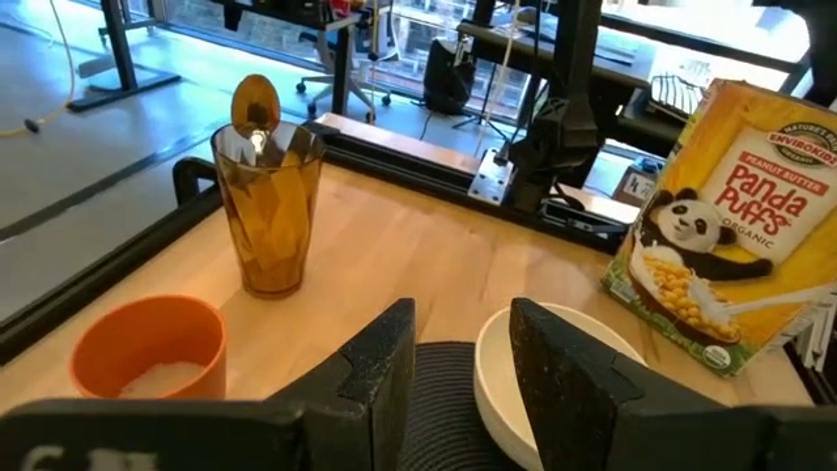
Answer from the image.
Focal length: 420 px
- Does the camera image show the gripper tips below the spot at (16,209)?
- yes
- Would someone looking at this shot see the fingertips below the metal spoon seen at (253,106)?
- yes
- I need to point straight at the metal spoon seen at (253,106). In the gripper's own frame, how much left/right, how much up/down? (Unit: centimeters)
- 15.2 centimetres to the left, 4.0 centimetres up
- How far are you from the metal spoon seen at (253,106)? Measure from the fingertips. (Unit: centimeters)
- approx. 31.3 centimetres
